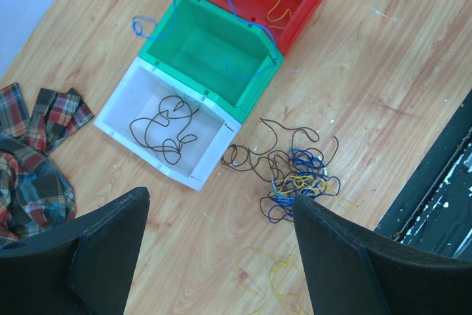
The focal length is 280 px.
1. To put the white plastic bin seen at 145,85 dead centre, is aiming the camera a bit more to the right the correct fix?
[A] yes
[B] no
B
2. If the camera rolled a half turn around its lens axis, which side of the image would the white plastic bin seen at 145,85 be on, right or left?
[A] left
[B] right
B
